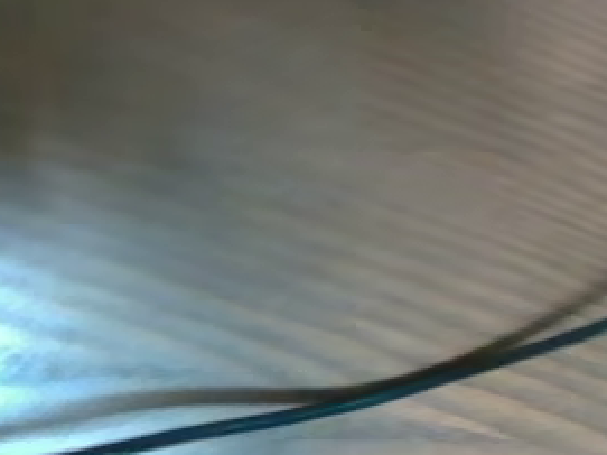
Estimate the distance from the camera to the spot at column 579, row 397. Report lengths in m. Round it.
about 0.24m

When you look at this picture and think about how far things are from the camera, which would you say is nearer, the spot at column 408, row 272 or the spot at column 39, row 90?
the spot at column 39, row 90

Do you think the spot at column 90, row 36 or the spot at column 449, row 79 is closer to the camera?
the spot at column 90, row 36

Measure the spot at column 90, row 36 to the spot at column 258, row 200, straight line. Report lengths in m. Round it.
about 0.06m

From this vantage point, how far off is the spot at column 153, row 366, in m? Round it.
about 0.20m

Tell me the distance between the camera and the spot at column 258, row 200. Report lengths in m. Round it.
about 0.20m

